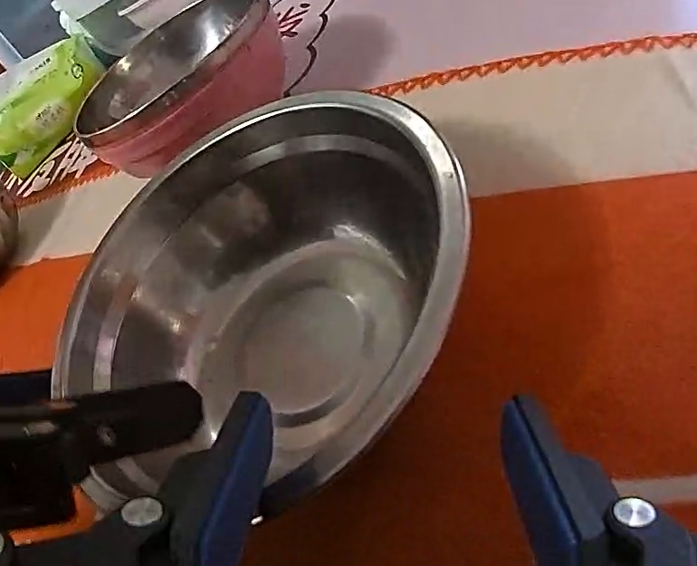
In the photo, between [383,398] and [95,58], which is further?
[95,58]

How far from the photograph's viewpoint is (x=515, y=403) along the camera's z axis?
109 millimetres

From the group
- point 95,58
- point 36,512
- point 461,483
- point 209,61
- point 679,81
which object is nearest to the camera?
point 36,512

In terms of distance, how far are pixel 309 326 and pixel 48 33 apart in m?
0.754

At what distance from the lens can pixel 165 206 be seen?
20.8cm

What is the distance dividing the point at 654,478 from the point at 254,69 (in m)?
0.224

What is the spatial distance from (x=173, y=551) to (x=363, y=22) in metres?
0.314

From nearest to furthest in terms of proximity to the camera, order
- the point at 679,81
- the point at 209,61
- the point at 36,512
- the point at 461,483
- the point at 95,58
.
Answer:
1. the point at 36,512
2. the point at 461,483
3. the point at 679,81
4. the point at 209,61
5. the point at 95,58

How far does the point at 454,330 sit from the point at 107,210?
0.257 metres

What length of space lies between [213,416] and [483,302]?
10.4cm

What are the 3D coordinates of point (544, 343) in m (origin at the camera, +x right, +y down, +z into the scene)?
(0.057, 0.018, 0.154)

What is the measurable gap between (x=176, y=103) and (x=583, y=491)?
211mm

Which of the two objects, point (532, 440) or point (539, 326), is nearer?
point (532, 440)

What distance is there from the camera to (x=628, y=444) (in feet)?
0.413

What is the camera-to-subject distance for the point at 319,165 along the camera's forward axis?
197 millimetres

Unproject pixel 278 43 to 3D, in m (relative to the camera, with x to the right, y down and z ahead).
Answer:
(-0.036, -0.117, 0.254)

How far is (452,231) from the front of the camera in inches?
4.96

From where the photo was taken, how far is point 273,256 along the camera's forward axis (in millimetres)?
213

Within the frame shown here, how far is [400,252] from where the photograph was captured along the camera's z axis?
0.187m

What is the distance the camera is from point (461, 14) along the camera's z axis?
270 millimetres

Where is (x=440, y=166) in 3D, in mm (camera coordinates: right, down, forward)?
(24, -30, 139)

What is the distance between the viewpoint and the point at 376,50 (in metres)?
0.287

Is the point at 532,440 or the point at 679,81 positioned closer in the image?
the point at 532,440
